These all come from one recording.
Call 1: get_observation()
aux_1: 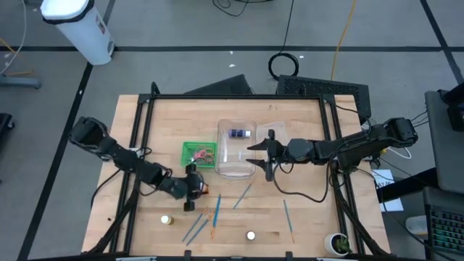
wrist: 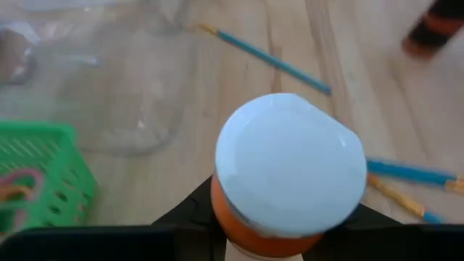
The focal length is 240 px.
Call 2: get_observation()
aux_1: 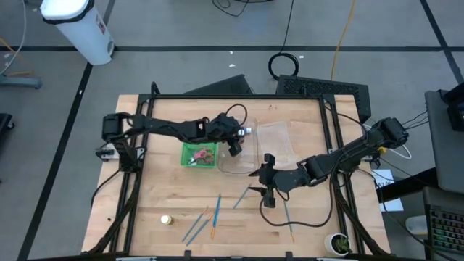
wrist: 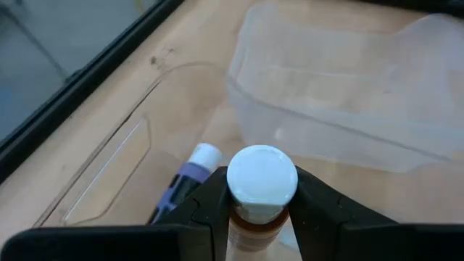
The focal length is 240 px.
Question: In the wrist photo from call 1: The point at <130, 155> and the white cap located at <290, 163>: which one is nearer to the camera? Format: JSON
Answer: {"estimate": "white cap located at <290, 163>"}

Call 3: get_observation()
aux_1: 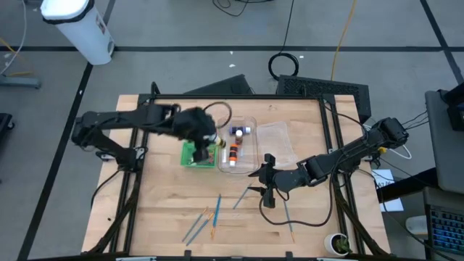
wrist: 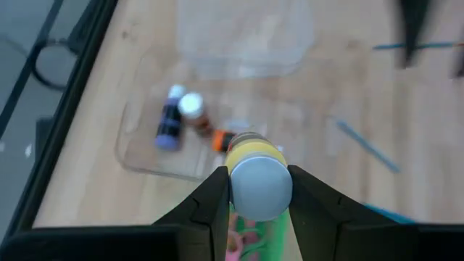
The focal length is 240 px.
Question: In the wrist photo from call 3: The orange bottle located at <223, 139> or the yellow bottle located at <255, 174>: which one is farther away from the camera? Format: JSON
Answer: {"estimate": "orange bottle"}

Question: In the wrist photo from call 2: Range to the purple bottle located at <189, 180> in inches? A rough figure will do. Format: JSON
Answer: {"estimate_in": 7}

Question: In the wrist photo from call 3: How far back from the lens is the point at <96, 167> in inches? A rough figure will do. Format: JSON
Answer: {"estimate_in": 15}

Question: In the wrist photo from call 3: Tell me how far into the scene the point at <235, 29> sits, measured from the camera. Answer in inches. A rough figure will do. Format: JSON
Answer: {"estimate_in": 17}

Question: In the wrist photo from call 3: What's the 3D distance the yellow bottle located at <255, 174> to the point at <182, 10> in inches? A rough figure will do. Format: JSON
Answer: {"estimate_in": 18}

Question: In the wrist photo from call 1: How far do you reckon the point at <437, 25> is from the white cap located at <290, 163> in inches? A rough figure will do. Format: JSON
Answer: {"estimate_in": 10}

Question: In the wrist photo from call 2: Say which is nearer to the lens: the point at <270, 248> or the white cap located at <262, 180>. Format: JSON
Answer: {"estimate": "white cap located at <262, 180>"}

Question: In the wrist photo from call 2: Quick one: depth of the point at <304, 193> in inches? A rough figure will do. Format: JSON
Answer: {"estimate_in": 3}

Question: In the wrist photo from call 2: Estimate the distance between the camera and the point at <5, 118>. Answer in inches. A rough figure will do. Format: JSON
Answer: {"estimate_in": 56}

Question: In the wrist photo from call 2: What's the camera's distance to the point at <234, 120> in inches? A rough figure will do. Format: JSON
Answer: {"estimate_in": 10}

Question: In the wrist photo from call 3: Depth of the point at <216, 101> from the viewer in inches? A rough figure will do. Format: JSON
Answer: {"estimate_in": 16}

